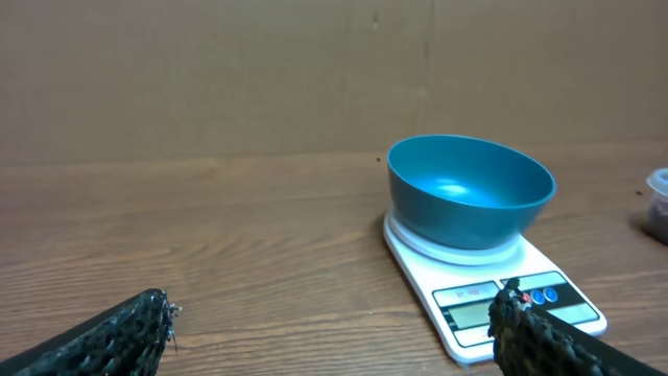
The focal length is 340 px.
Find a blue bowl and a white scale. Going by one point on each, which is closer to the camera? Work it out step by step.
Blue bowl: pixel (472, 188), depth ~ 42.8 cm
White scale: pixel (457, 277), depth ~ 32.3 cm
Compare the depths: 32.3 < 42.8
Closer: white scale
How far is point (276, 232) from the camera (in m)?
0.41
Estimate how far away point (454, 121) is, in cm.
66.5
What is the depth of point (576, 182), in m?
0.56
